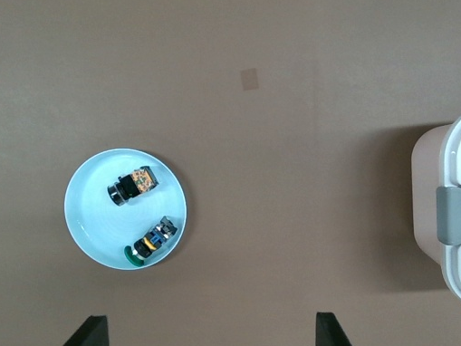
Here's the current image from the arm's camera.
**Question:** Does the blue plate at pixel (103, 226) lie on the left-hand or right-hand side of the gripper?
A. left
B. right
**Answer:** A.

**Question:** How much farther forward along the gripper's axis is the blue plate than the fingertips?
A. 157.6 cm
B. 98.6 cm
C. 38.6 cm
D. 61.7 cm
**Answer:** C.

